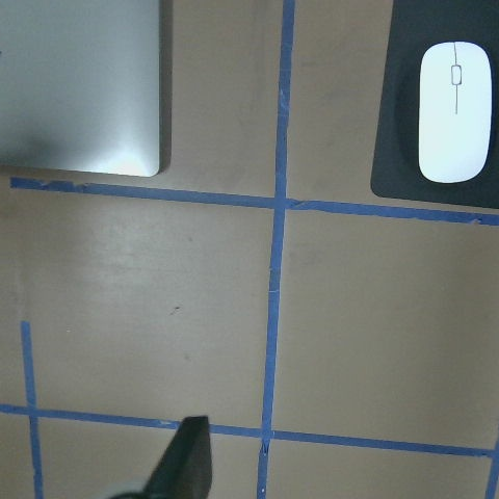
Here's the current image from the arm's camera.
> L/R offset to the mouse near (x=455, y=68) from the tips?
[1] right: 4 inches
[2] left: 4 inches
[1]
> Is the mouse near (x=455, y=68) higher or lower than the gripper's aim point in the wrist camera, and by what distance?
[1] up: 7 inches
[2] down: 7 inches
[1]
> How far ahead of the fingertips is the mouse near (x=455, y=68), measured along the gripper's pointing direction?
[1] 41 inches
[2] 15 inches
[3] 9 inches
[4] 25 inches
[3]
